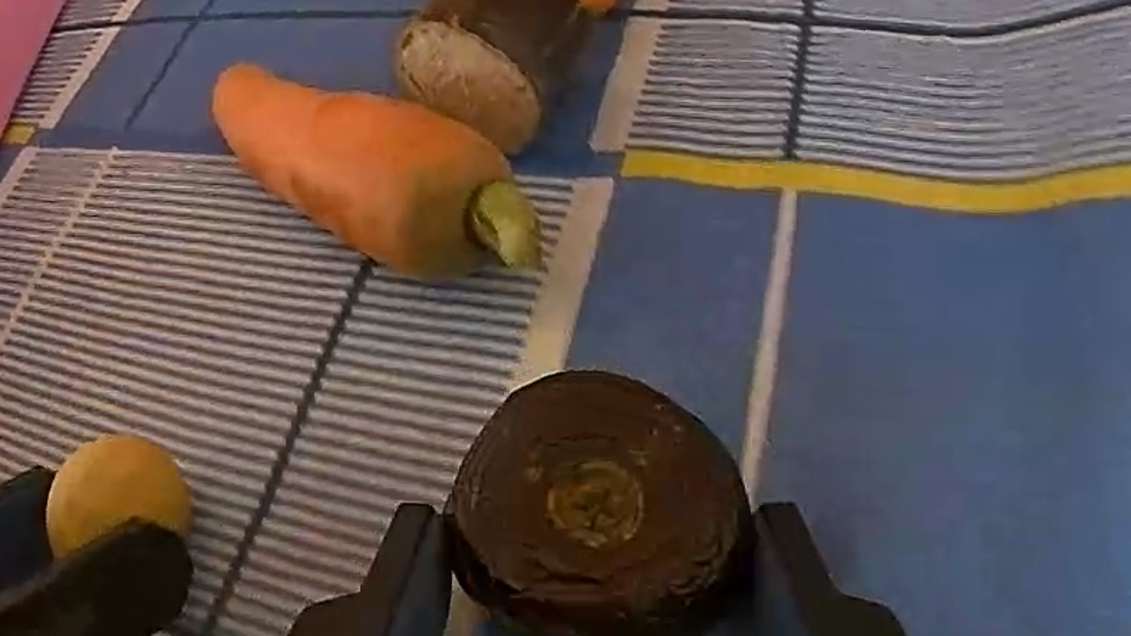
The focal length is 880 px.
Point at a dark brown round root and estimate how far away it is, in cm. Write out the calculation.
Position in the image: (600, 516)
Edge pixels: (476, 438), (722, 602)
Size in pixels = sqrt((722 - 476)**2 + (602 - 438)**2) = 296 px
Real size ~ 3.9 cm
Depth = focal length * real size / size in pixels = 880 * 3.9 / 296 = 11.6 cm
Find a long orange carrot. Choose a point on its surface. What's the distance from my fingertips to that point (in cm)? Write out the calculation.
Where the fingertips would meet: at (601, 532), depth ~ 12.9 cm
Long orange carrot: at (401, 185), depth ~ 14.6 cm
Ahead = object depth - fingertip depth = 14.6 - 12.9 = 1.7 cm
Right of the fingertips ~ -3.4 cm
Down from the fingertips ~ -5.4 cm
Straight-line distance = sqrt(ahead**2 + right**2 + down**2) = sqrt(1.7**2 + (-3.4)**2 + (-5.4)**2) = 6.6 cm
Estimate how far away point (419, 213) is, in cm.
14.6
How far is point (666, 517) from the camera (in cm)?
10.8
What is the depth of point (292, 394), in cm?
15.4
